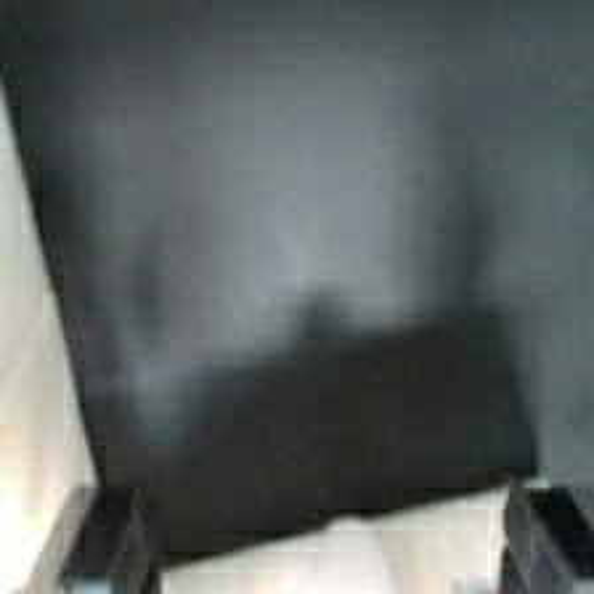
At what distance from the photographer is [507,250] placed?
0.092 meters

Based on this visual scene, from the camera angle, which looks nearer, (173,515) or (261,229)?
(261,229)

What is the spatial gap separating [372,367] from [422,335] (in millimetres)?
12

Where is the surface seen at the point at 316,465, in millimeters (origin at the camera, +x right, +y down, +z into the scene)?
(4, 25, 107)

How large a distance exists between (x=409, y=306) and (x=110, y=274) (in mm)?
65

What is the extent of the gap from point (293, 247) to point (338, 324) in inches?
0.60

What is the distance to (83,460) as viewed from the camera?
0.323 ft

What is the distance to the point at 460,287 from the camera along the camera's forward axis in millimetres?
94

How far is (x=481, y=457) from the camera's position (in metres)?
0.110

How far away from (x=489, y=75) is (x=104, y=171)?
74 mm

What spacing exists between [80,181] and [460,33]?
73 mm

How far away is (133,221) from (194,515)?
0.048m

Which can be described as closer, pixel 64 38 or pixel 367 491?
pixel 64 38

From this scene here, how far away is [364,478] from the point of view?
0.109 metres

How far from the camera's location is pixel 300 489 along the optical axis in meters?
0.109

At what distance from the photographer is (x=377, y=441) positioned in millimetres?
106

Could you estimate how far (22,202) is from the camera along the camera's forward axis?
0.079 metres

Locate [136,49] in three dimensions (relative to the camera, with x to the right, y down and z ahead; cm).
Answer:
(-2.9, -2.4, 7.4)

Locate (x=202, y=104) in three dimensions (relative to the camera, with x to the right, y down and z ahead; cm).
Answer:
(-1.8, -2.0, 7.8)

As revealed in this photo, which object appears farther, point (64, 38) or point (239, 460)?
point (239, 460)

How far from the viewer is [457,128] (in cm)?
8.3
